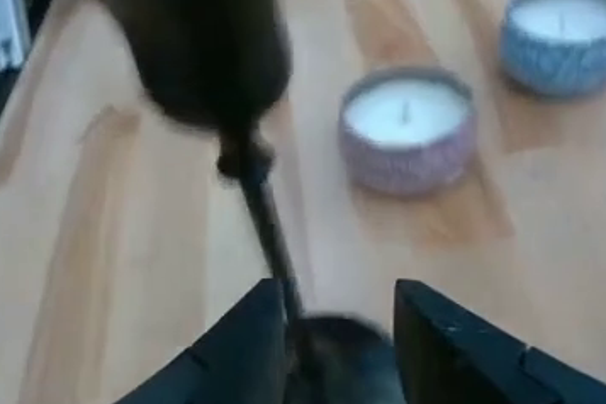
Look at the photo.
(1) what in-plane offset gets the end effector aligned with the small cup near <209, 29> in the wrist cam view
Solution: 22 mm left / 53 mm up
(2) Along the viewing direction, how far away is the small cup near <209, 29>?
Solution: 71 mm
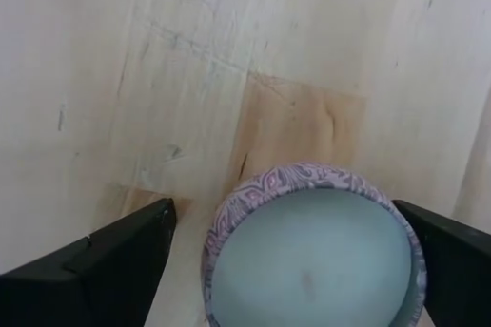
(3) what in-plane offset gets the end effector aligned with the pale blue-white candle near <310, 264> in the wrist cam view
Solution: 5 mm right / 1 mm down
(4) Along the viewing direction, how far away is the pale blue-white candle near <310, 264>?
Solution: 84 mm
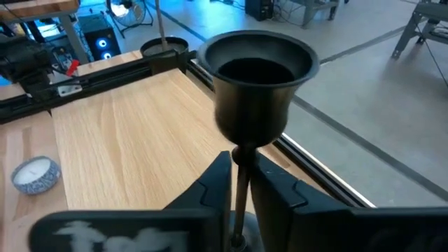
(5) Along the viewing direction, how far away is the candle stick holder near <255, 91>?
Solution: 67 mm
